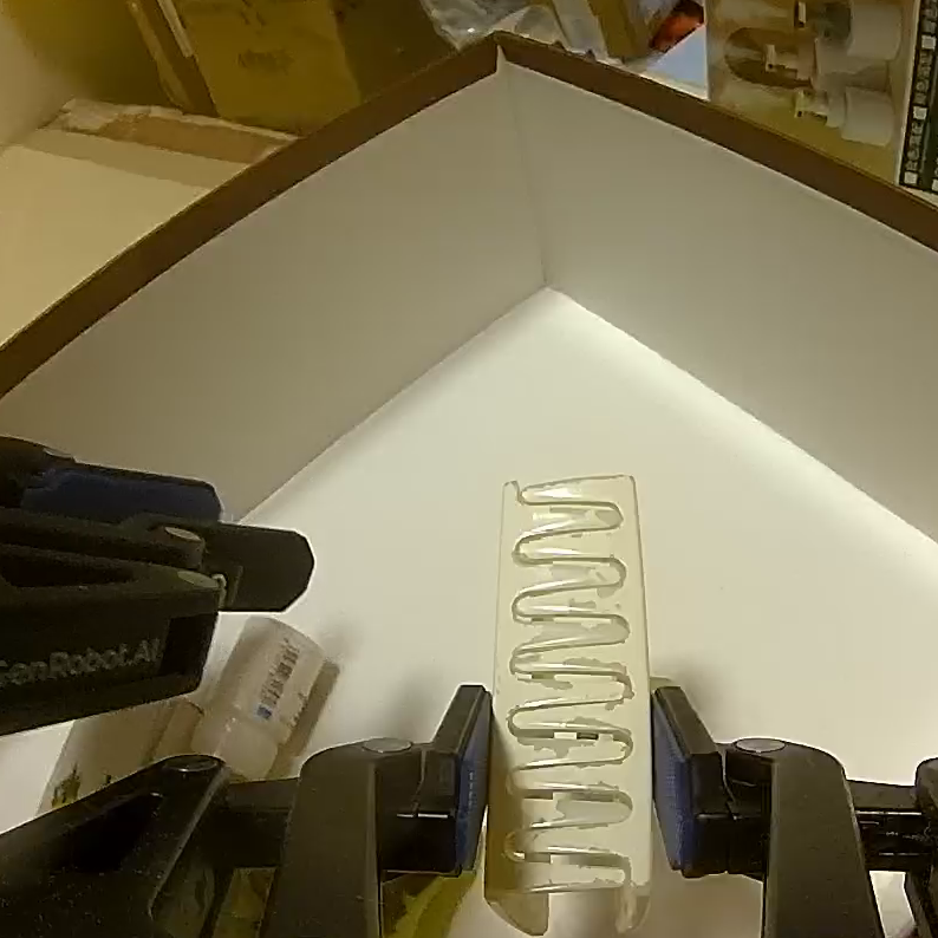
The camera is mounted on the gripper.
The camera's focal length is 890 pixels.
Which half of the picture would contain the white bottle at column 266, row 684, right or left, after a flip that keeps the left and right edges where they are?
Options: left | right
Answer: left
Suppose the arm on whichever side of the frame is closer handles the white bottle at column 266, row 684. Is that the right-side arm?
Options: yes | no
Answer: no
